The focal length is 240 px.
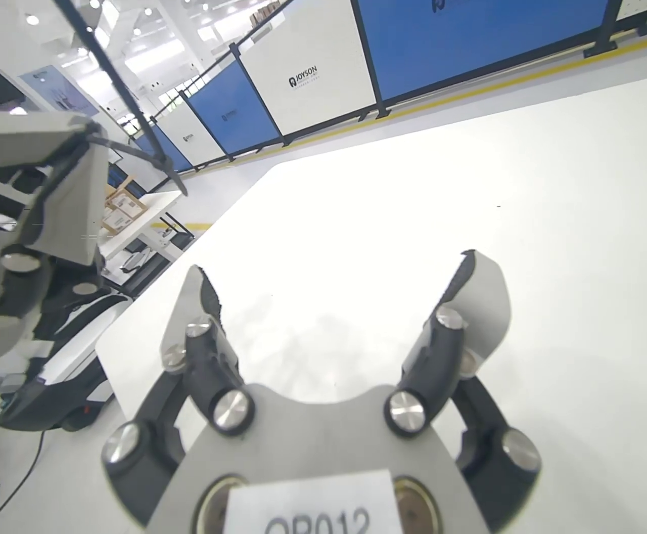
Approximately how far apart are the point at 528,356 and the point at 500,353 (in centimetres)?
1.5

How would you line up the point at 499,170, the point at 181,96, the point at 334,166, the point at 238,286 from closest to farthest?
the point at 499,170 < the point at 238,286 < the point at 334,166 < the point at 181,96

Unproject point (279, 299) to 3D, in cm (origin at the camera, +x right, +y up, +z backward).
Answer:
(-5.7, -5.3, -28.6)

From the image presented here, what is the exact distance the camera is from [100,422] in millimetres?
1266

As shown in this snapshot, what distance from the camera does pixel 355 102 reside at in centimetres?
224.3

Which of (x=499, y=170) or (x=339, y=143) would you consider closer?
(x=499, y=170)

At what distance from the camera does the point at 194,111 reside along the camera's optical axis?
10.145ft

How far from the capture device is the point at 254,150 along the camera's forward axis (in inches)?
126.99

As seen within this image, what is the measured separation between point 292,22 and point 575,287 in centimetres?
271.9

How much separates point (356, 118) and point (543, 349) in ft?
8.967

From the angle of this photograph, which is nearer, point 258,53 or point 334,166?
point 334,166

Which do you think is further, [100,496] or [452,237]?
[100,496]

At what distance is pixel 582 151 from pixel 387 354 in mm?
291

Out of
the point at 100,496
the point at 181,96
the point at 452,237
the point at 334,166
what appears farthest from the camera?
the point at 181,96

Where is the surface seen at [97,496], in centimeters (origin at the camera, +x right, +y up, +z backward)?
(-105.6, -110.1, -101.4)

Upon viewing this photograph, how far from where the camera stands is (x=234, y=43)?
87.69 inches

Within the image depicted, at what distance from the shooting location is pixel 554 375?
140 millimetres

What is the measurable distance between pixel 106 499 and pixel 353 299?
1641 millimetres

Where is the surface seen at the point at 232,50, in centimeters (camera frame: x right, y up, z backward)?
(-95.1, 208.4, -226.9)

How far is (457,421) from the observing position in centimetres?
14.2

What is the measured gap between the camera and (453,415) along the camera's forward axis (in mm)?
144

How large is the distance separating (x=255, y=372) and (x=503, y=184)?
1.103 ft

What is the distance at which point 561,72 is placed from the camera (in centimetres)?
139.5
